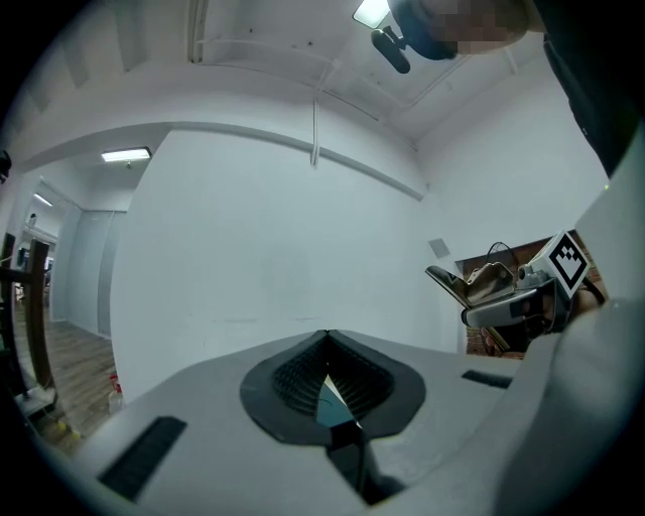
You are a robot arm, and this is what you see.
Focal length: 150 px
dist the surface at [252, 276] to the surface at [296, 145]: 91.1 cm
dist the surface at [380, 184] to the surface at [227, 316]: 143.0 cm
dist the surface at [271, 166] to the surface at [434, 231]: 157.7 cm
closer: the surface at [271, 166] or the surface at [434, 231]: the surface at [271, 166]
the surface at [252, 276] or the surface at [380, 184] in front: the surface at [252, 276]
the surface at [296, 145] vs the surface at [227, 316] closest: the surface at [227, 316]
